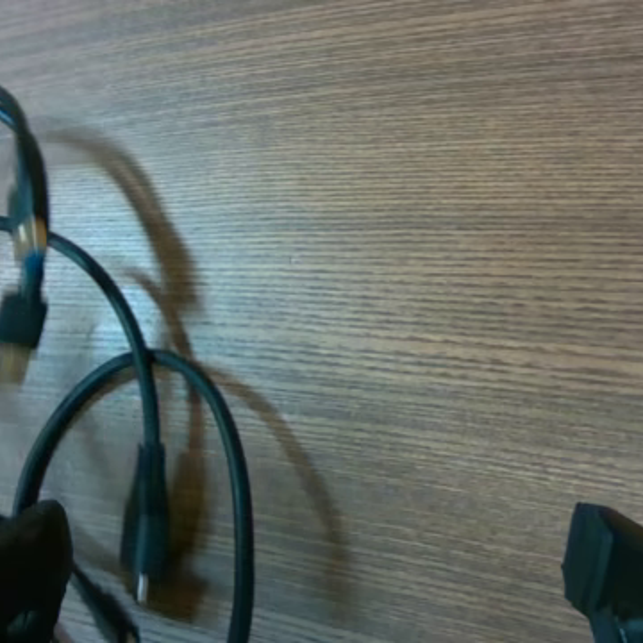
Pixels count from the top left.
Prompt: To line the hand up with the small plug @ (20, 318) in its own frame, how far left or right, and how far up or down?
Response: 0.129 metres left, then 0.029 metres down

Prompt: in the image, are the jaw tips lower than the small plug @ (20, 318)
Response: Yes

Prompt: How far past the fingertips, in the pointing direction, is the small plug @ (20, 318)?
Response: Around 0.148 metres

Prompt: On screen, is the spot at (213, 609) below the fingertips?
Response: Yes

